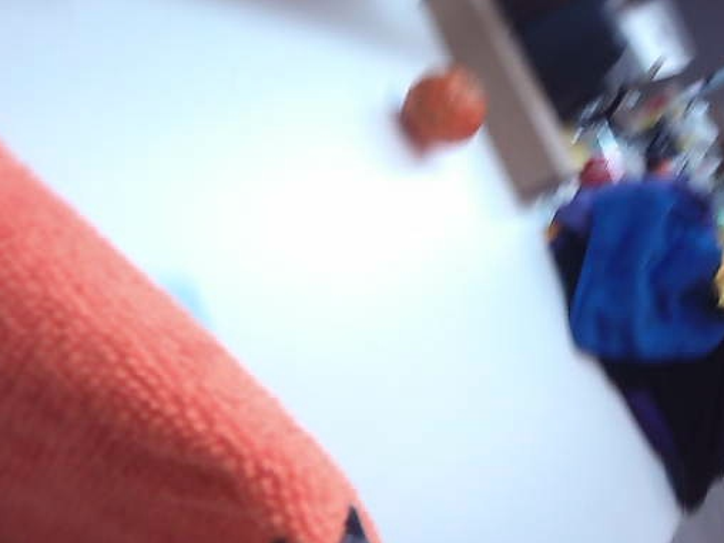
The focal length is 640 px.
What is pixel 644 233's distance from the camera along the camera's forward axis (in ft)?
2.435

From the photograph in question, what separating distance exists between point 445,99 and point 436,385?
26.8 cm

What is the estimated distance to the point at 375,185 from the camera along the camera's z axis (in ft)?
1.826

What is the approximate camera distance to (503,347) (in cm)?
60.6

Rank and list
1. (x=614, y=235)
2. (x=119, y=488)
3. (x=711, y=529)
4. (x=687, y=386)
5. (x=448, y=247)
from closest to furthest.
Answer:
(x=119, y=488) → (x=448, y=247) → (x=614, y=235) → (x=687, y=386) → (x=711, y=529)

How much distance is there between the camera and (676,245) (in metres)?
0.764

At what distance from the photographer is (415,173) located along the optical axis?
2.044 ft

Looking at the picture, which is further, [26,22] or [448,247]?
[448,247]

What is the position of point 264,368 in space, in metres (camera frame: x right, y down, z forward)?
(-0.055, 0.055, 0.370)

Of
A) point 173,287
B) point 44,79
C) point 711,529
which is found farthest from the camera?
point 711,529

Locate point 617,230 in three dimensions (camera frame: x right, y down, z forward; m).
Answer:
(0.306, -0.049, 0.763)

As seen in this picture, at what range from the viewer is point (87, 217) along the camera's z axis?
0.329 meters

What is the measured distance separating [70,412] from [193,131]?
0.334 m

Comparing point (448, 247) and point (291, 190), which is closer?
point (291, 190)

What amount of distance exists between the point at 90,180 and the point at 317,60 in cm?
29.4

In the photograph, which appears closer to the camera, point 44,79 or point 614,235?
point 44,79

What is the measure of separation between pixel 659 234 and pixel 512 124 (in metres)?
0.216

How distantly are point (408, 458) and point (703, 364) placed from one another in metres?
0.577

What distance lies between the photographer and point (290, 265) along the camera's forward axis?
42.5 centimetres

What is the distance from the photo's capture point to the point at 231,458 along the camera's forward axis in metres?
0.093

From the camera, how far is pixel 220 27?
1.609 ft

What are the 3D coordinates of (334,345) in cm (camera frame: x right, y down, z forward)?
(-1.8, 4.9, 42.3)

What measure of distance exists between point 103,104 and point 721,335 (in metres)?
0.748
